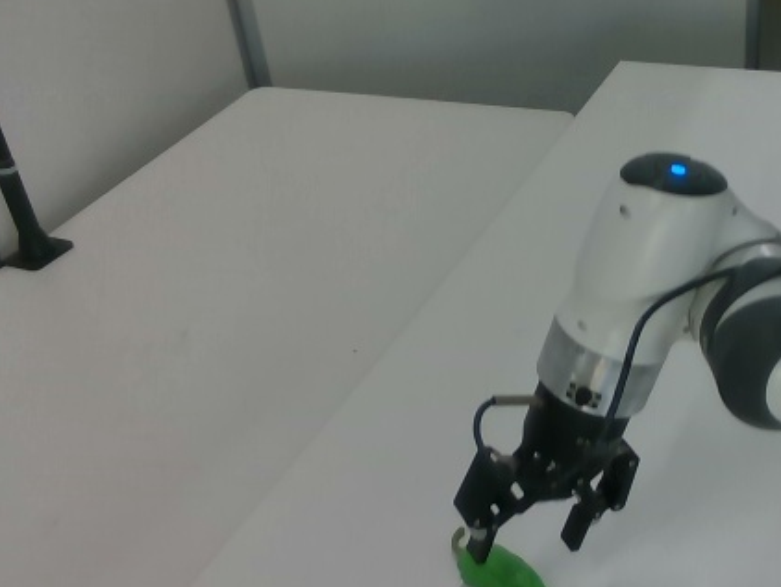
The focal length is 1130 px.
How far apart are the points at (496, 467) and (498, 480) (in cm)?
1.2
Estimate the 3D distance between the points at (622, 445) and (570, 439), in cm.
9.8
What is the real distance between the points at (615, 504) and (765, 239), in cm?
26.6
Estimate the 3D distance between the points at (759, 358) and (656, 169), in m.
0.144
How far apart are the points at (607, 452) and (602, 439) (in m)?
0.018
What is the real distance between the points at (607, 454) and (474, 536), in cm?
12.7
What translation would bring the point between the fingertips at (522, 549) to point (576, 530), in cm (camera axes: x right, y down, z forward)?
4.4, -1.4, 1.1
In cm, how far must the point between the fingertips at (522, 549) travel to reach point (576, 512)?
5.4
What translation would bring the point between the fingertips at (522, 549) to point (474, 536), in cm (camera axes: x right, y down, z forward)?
-3.6, -1.8, -4.7
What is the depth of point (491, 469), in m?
0.832
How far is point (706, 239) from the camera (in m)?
0.745
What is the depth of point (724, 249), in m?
0.776
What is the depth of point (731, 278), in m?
0.761
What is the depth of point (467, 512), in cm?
85.7
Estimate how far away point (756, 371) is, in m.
0.715
